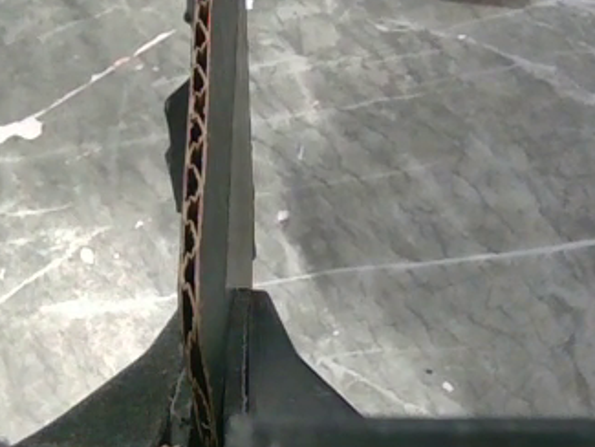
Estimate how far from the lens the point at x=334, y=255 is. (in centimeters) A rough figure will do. around 33 centimeters
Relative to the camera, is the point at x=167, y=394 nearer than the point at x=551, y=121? yes
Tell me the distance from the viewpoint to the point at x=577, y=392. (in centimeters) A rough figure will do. around 29 centimeters
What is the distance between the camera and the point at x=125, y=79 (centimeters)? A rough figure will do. around 39 centimeters
